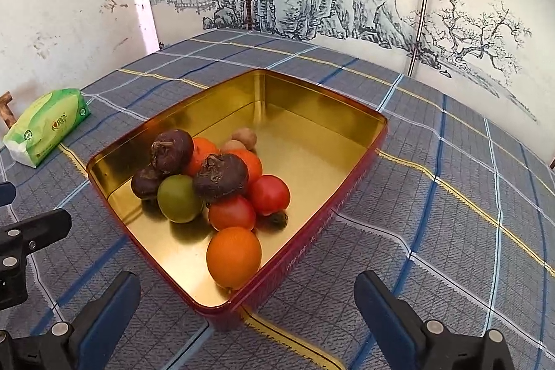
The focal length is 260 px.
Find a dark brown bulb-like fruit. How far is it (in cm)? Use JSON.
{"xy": [171, 150], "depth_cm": 19.2}
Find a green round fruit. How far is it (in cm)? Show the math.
Pixel: (178, 202)
Endpoints: (168, 177), (189, 221)
Size in pixels = √((189 - 168)² + (221 - 177)²) = 49 px
Physical size ≈ 3.8 cm
Depth = focal length · physical size / size in pixels = 260 · 3.8 / 49 = 20.2 cm
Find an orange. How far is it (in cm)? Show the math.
Pixel: (234, 249)
Endpoints: (212, 277), (254, 234)
Size in pixels = √((254 - 212)² + (277 - 234)²) = 60 px
Physical size ≈ 3.8 cm
Depth = focal length · physical size / size in pixels = 260 · 3.8 / 60 = 16.5 cm
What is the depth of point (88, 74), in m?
0.826
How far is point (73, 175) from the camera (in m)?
0.254
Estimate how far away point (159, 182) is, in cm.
20.8
